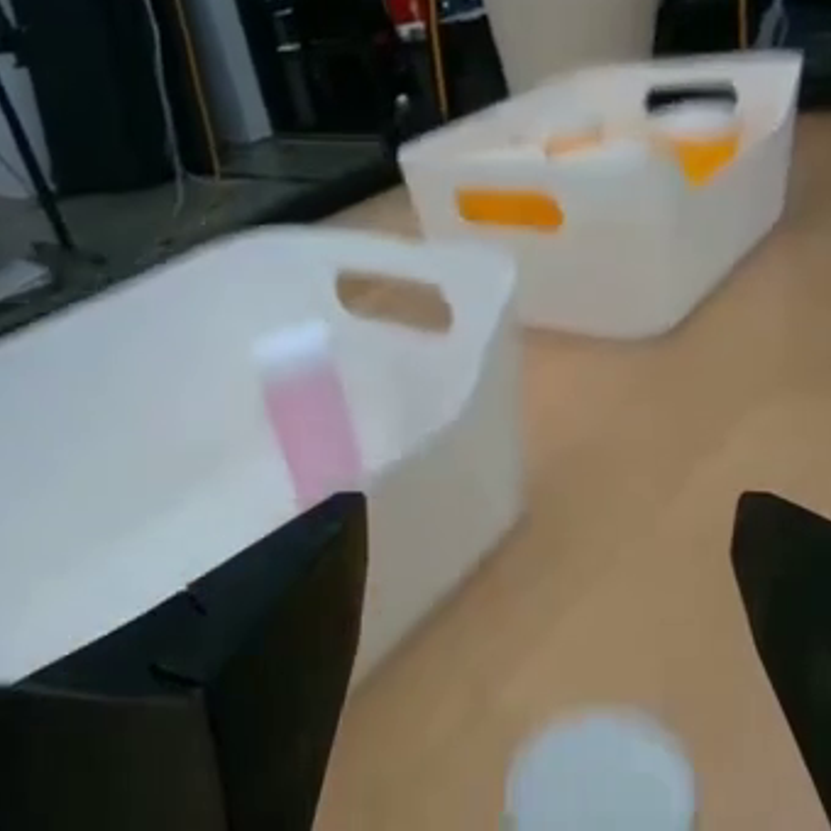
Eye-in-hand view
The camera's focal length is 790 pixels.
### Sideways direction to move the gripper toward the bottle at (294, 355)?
left

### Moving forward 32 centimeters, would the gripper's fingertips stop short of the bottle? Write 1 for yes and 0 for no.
0

